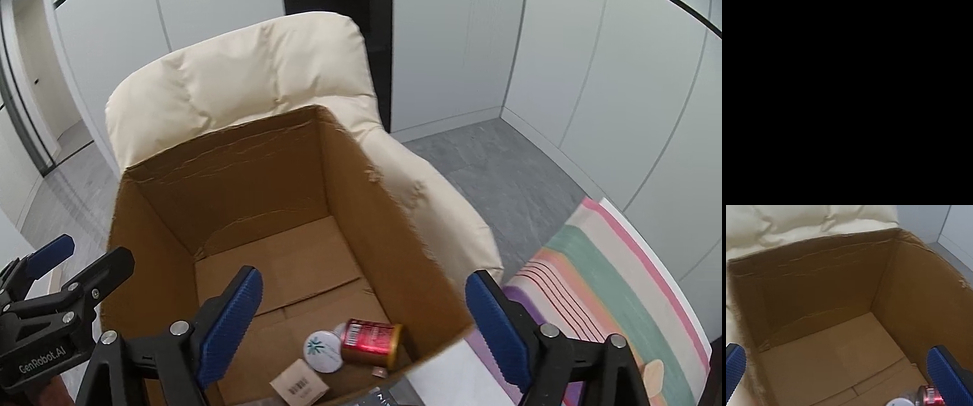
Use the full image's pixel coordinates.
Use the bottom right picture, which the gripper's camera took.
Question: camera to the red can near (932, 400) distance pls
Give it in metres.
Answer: 0.297 m

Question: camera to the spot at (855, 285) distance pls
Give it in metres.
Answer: 0.391 m

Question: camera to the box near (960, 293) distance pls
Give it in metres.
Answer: 0.277 m

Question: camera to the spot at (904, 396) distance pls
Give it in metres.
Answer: 0.355 m

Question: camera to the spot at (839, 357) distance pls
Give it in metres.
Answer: 0.400 m

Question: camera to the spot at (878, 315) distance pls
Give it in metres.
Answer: 0.470 m

